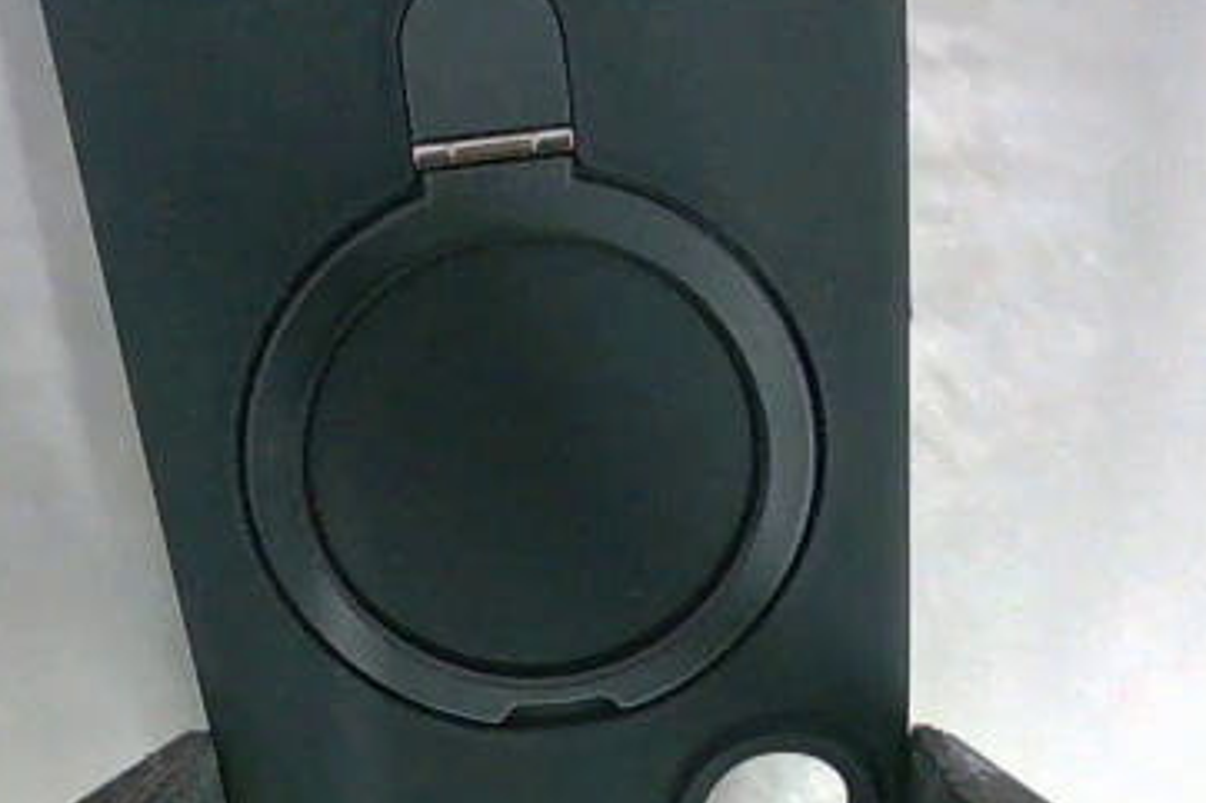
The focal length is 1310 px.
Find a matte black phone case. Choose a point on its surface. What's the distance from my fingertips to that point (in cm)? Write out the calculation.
Where the fingertips would meet: at (568, 766), depth ≈ 14.9 cm
Matte black phone case: at (524, 428), depth ≈ 12.6 cm
Ahead = object depth - fingertip depth = 12.6 - 14.9 = -2.3 cm
Right of the fingertips ≈ -0.4 cm
Down from the fingertips ≈ -3.6 cm
Straight-line distance = sqrt(ahead^2 + right^2 + down^2) = sqrt((-2.3)^2 + (-0.4)^2 + (-3.6)^2) = 4.3 cm
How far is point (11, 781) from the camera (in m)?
0.16
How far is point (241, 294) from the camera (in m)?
0.12
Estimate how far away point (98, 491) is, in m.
0.14
